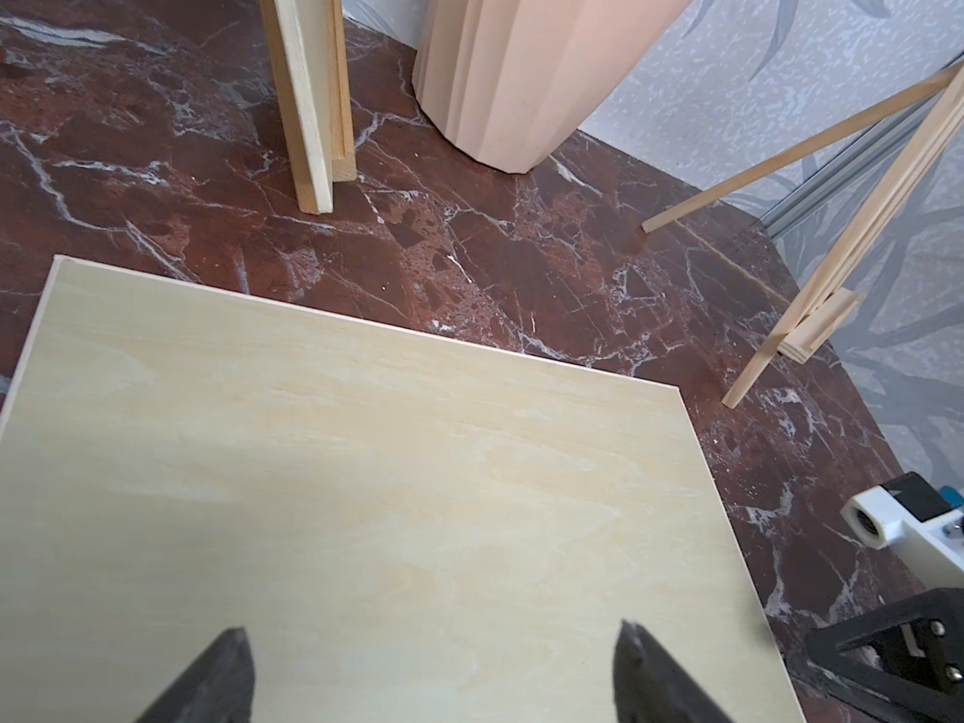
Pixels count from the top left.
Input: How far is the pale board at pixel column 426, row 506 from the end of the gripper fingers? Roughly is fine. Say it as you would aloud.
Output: seventeen centimetres
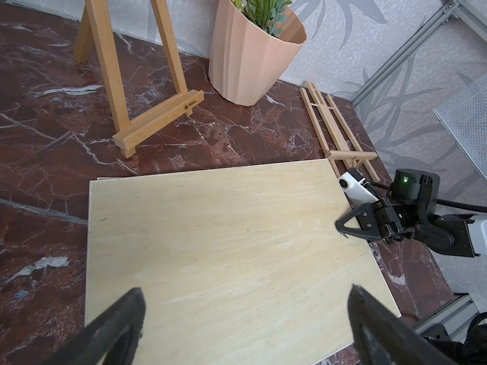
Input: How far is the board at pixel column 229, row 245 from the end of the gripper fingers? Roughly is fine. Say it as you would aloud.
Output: twenty-four centimetres
